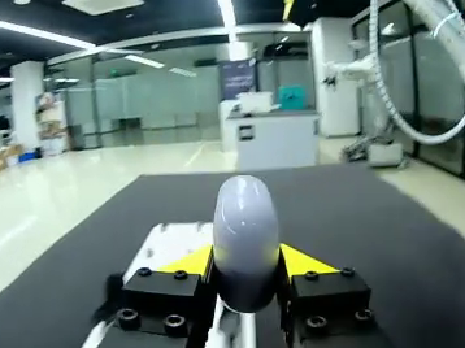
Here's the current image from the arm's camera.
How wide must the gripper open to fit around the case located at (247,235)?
1.0 inches
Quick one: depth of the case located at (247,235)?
3.9 inches
